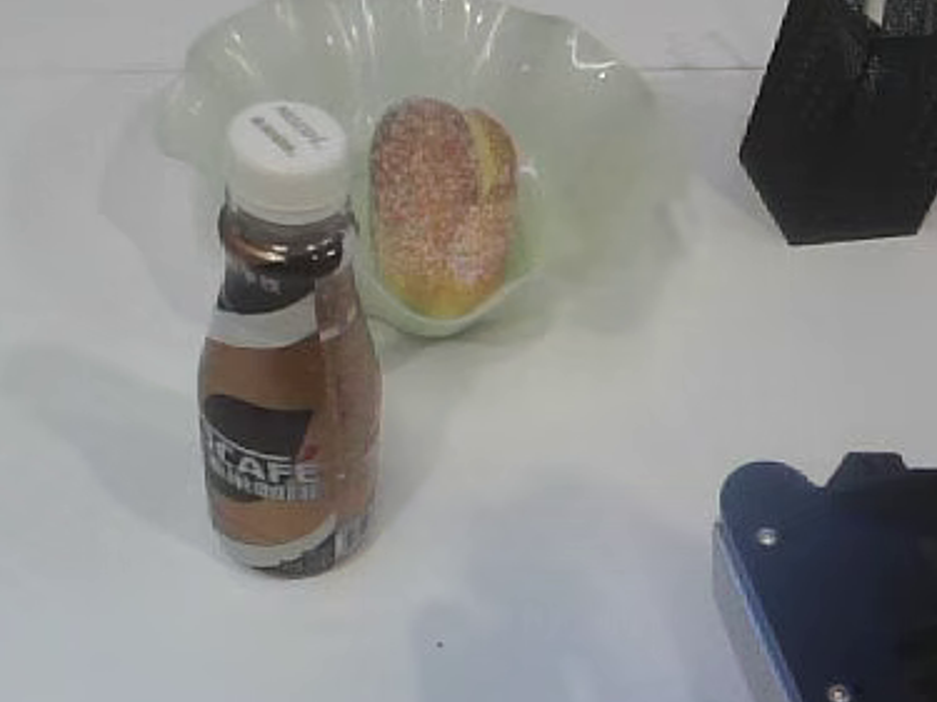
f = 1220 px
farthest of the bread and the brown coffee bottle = The bread.
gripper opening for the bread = 5.8 cm.
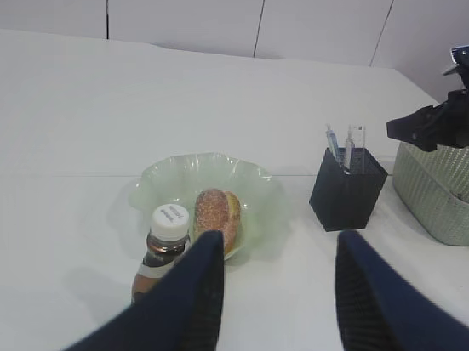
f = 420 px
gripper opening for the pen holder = 9.4 cm.
